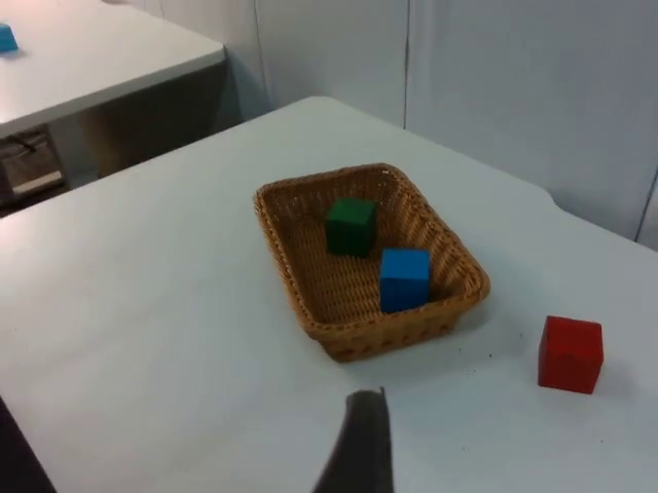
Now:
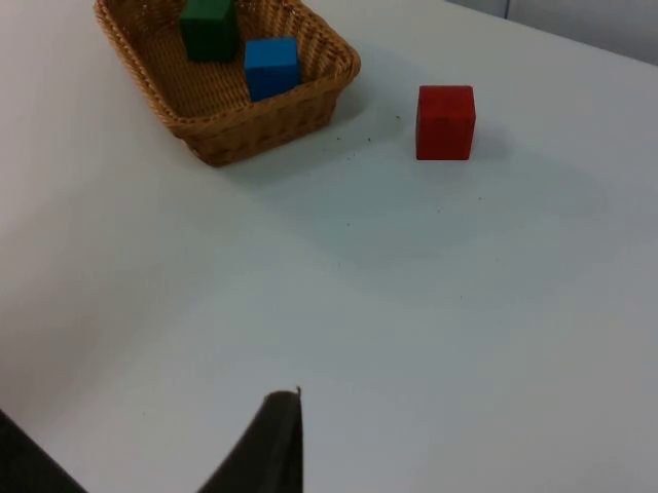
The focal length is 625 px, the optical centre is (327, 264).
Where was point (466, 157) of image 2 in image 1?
[590, 392]
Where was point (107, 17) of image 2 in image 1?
[263, 210]
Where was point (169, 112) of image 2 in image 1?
[307, 314]
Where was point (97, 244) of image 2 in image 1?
[225, 430]
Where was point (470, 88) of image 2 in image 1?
[599, 326]
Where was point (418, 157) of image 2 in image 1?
[540, 383]
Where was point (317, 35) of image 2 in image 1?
[449, 250]
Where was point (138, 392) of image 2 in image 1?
out of view
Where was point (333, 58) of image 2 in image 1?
[463, 274]
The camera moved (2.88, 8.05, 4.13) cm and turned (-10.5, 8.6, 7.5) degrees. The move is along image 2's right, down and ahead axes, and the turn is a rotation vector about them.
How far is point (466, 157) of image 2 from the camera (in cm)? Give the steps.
Same point in image 1: (590, 392)
Lens distortion: small
Without the rotation = (590, 392) rotated by (10.5, -8.6, -7.5) degrees = (488, 245)
Disparity in y = 245 - 157 = 88 px
Pixels from centre = 245 - 264 = -19 px
Depth = (focal length * move down - pixels from centre * move ahead) / disparity = (625 * 8.05 - (-19) * 4.13) / 88 = (5031.25 - (-78.47)) / 88 = 5109.72 / 88 = 58.1 cm
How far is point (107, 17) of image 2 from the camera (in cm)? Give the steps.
Same point in image 1: (263, 210)
Lens distortion: small
Without the rotation = (263, 210) rotated by (10.5, -8.6, -7.5) degrees = (147, 104)
Disparity in y = 104 - 17 = 87 px
Pixels from centre = 104 - 264 = -160 px
Depth = (focal length * move down - pixels from centre * move ahead) / disparity = (625 * 8.05 - (-160) * 4.13) / 87 = (5031.25 - (-660.8)) / 87 = 5692.05 / 87 = 65.4 cm
